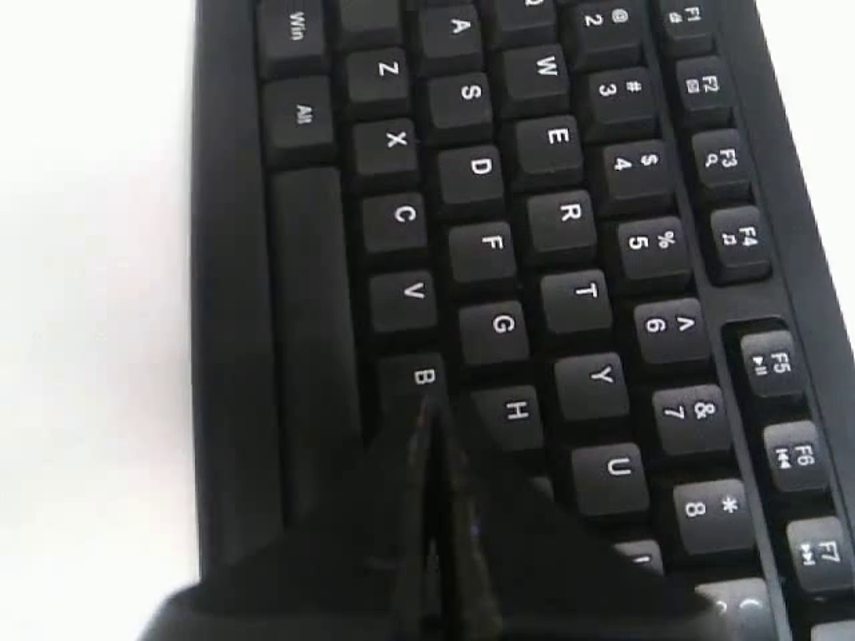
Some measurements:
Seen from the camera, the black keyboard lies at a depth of 15.0 cm.
